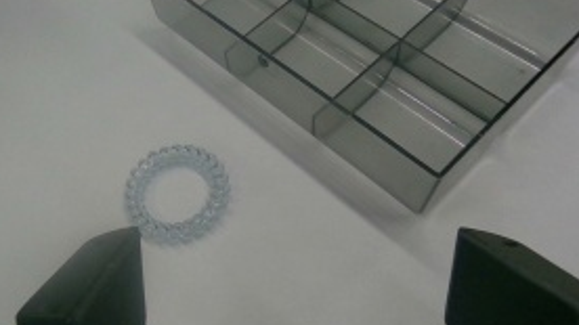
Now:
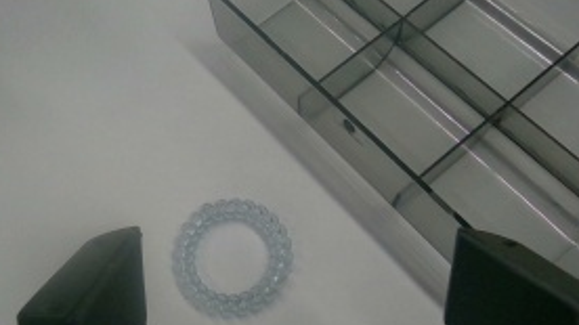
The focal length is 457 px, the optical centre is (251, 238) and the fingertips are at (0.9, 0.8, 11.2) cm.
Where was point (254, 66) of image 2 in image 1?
[192, 38]
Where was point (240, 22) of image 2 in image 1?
[181, 1]
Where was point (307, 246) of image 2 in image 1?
[242, 178]
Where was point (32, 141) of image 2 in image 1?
out of view
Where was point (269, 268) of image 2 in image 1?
[209, 198]
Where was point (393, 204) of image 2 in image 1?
[315, 134]
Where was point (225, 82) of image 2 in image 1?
[169, 57]
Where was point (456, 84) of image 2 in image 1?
[366, 39]
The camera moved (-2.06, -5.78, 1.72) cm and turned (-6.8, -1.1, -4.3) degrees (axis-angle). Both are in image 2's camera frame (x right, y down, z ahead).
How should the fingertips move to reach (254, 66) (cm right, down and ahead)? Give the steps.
Same point in image 1: (192, 38)
Lens distortion: small
With the camera's turn undone = (192, 38) rotated by (6.8, 1.1, 4.3) degrees = (216, -34)
Disparity in y = -34 - 66 = -100 px
Pixels from centre = -34 - 238 = -272 px
Depth = (focal length * move down - pixels from centre * move ahead) / disparity = (457 * (-5.78) - (-272) * 1.72) / (-100) = (-2641.46 - (-467.84)) / (-100) = -2173.62 / (-100) = 21.7 cm
Right of the camera = (x - centre x) * depth / focal length = (254 - 251) * 21.7 / 457 = 0.1 cm
Down from the camera = (y - centre y) * depth / focal length = (66 - 238) * 21.7 / 457 = -8.2 cm
Offset = (right, down, depth) - fingertips = (0.1, -8.2, 21.7) - (0.9, 0.8, 11.2) = (-0.8, -9.0, 10.5) cm
Would closing now pinch that exact spot? no
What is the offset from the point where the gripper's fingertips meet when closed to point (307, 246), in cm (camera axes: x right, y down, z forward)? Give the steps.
Same point in image 1: (242, 178)
Lens distortion: small
With the camera's turn undone = (242, 178) rotated by (6.8, 1.1, 4.3) degrees = (257, 122)
Disparity in y = 122 - 246 = -124 px
Pixels from centre = 122 - 238 = -116 px
Depth = (focal length * move down - pixels from centre * move ahead) / disparity = (457 * (-5.78) - (-116) * 1.72) / (-124) = (-2641.46 - (-199.52)) / (-124) = -2441.94 / (-124) = 19.7 cm
Right of the camera = (x - centre x) * depth / focal length = (307 - 251) * 19.7 / 457 = 2.4 cm
Down from the camera = (y - centre y) * depth / focal length = (246 - 238) * 19.7 / 457 = 0.3 cm
Offset = (right, down, depth) - fingertips = (2.4, 0.3, 19.7) - (0.9, 0.8, 11.2) = (1.5, -0.5, 8.5) cm
Would closing now pinch that exact spot? no
